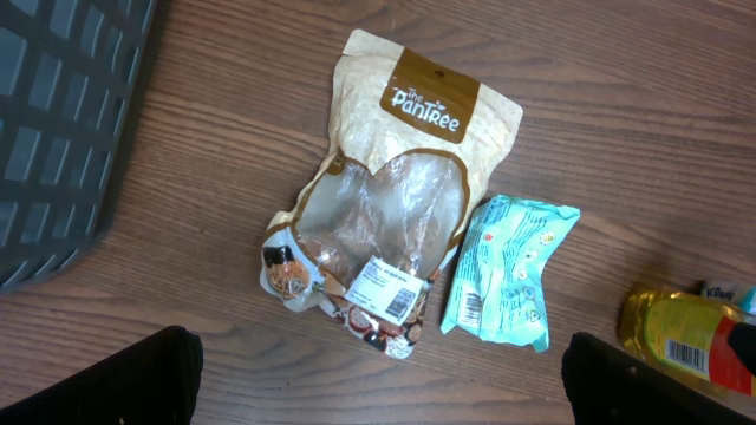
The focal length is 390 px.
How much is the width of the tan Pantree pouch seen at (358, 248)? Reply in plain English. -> Just about 12.0 cm.
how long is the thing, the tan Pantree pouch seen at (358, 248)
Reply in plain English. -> Approximately 21.2 cm.
